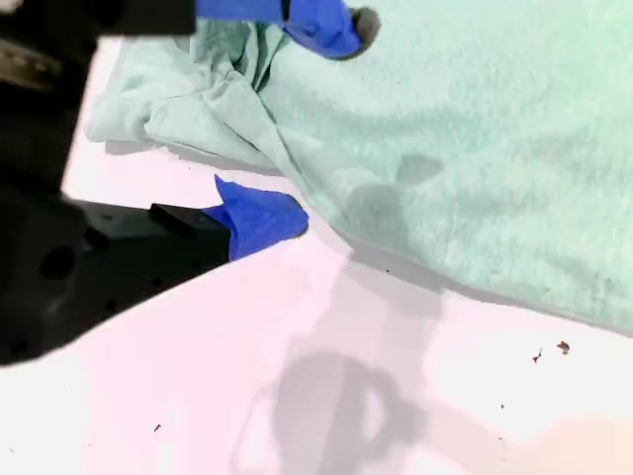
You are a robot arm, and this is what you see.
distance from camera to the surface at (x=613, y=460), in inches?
Estimated at 3.9 inches.
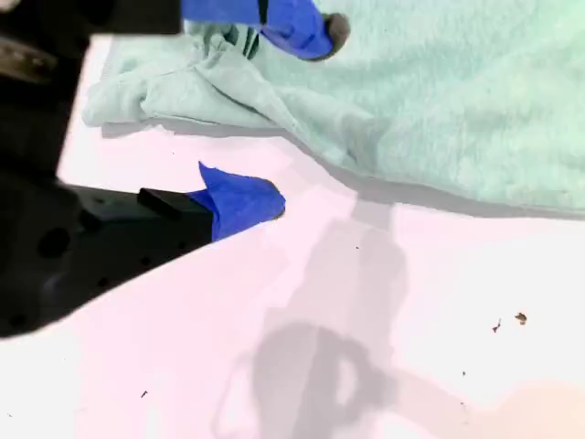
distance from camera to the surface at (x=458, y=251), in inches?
Estimated at 4.9 inches.
